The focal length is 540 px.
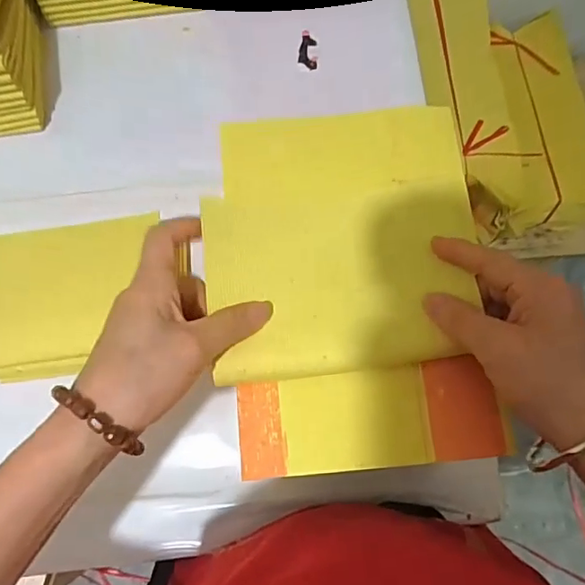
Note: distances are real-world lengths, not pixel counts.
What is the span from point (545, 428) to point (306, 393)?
127 mm

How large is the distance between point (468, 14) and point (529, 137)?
295 millimetres

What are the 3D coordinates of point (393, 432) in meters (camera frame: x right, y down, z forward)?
(0.058, 0.080, 0.307)

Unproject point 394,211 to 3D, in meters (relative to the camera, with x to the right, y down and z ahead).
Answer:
(0.063, -0.050, 0.334)

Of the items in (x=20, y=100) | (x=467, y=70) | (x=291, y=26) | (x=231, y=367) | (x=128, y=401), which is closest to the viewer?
(x=128, y=401)

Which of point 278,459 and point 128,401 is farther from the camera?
point 278,459

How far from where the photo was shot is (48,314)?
429 mm

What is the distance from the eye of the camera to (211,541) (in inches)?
16.85

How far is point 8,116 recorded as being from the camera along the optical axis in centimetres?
50.6

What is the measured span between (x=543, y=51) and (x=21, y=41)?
118.4 cm

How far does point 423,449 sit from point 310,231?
146 millimetres

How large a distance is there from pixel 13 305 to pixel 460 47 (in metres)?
0.989

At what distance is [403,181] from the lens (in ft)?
1.126

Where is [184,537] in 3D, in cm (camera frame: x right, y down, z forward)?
(-8.6, 19.5, 42.7)

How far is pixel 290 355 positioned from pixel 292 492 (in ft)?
0.563

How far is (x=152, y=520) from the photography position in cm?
42.9

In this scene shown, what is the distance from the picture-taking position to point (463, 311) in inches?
11.33

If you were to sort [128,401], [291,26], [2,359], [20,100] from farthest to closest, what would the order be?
[291,26]
[20,100]
[2,359]
[128,401]

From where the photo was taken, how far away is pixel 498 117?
3.424 ft

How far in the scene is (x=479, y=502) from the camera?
430mm

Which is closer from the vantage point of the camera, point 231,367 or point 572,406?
point 572,406

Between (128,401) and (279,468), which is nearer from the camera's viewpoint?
(128,401)

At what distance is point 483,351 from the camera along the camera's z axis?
0.922 ft
